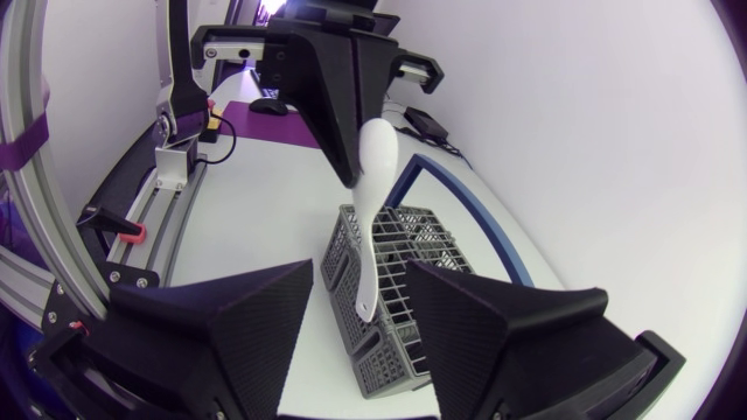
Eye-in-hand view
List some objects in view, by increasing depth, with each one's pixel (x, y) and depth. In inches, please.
- blue frame: [505, 250]; 7.4 in
- purple mat: [291, 128]; 28.3 in
- black computer mouse: [272, 106]; 29.2 in
- black power adapter: [427, 127]; 41.9 in

